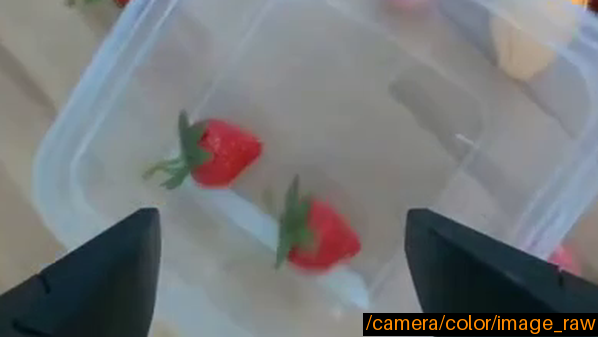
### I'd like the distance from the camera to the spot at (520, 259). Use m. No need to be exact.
approx. 0.08 m

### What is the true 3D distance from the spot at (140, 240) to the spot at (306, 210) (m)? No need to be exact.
approx. 0.15 m

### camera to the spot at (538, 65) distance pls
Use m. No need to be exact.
approx. 0.22 m

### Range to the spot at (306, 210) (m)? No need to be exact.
approx. 0.23 m

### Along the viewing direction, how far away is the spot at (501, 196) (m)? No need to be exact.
approx. 0.24 m

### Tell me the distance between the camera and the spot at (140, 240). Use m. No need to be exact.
approx. 0.09 m

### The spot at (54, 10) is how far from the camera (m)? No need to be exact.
approx. 0.26 m

